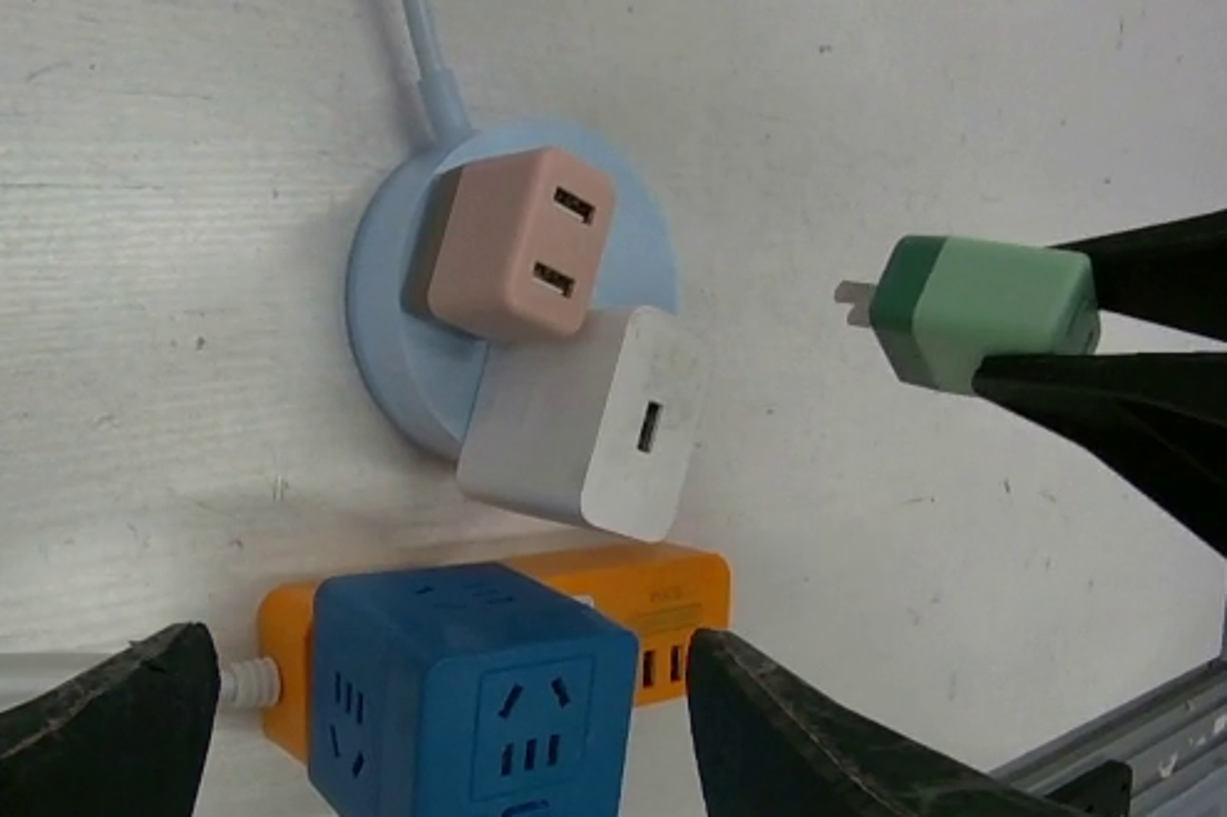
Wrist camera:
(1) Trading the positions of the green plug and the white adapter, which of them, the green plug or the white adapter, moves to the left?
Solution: The green plug.
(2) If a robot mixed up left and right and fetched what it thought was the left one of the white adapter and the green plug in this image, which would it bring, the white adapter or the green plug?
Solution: The green plug.
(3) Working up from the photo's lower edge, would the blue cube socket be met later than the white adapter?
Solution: No.
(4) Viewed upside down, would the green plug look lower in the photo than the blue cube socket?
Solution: Yes.
